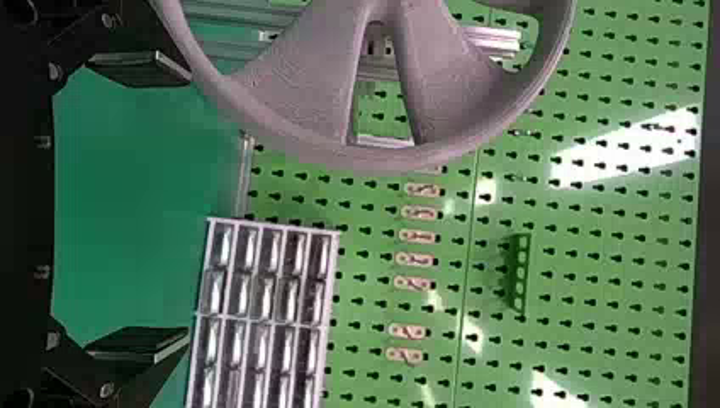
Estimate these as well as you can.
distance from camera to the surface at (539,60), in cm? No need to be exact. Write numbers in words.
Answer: twenty-six centimetres
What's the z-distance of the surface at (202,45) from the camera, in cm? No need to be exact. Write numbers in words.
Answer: thirty-eight centimetres
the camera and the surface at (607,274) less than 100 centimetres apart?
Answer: yep
